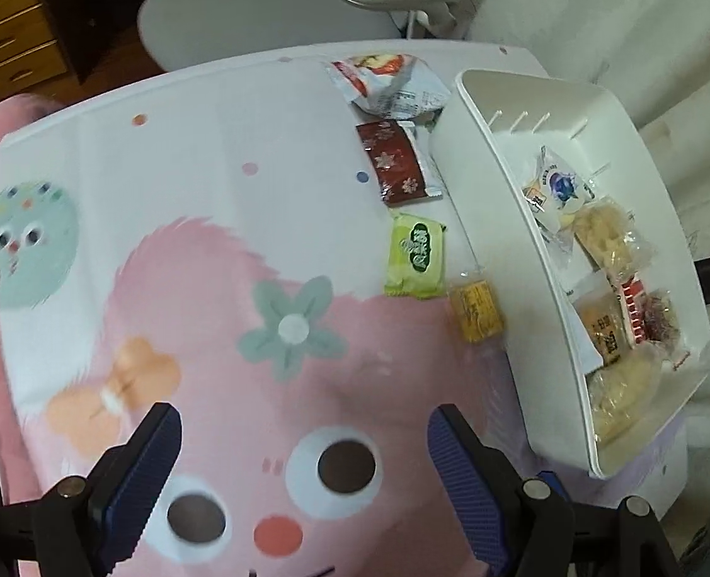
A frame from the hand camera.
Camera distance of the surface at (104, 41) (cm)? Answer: That's 102.3 centimetres.
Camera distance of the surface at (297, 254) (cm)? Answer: That's 28.3 centimetres.
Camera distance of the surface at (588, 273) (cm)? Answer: That's 35.6 centimetres.
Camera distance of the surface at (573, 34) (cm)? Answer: That's 41.9 centimetres.
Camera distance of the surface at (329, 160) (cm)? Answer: That's 31.2 centimetres.
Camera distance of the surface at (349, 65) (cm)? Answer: That's 30.6 centimetres.
